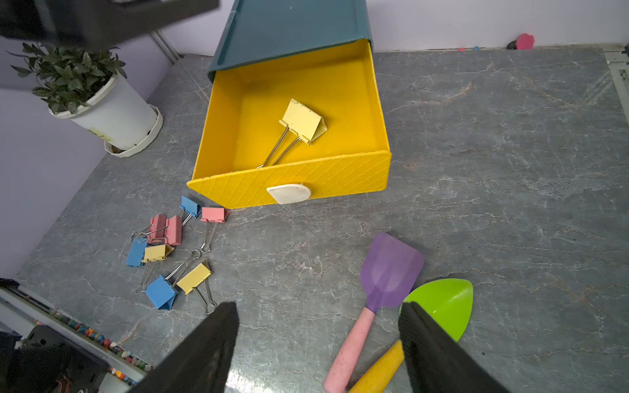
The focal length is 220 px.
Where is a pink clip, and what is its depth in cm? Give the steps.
Pixel: (173, 230)
Endpoints: (173, 245), (174, 216)
Size in pixels = sqrt((174 - 173)^2 + (245 - 216)^2) = 29 px
Real size ≈ 5.2 cm
Distance from the camera = focal length * real size / size in pixels = 220 * 5.2 / 29 = 39.4 cm
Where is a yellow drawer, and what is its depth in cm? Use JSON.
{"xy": [328, 78], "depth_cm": 29.8}
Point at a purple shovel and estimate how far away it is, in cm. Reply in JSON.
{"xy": [394, 262], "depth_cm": 31.8}
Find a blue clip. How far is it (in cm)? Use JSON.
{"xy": [136, 252], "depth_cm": 42.4}
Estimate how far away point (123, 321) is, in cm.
38.2
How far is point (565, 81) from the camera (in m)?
0.409
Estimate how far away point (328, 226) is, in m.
0.381
